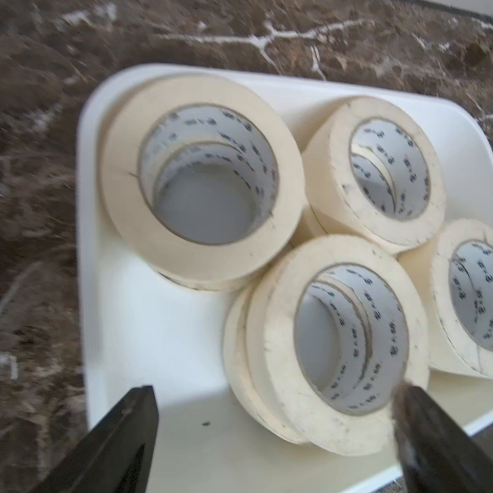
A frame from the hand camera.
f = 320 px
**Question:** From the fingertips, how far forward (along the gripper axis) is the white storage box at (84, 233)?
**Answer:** 7.7 cm

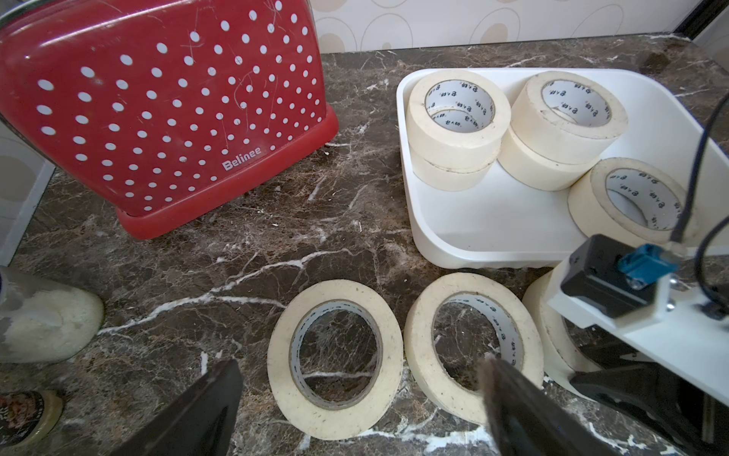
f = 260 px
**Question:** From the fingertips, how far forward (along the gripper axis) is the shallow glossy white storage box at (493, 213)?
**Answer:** 23.3 cm

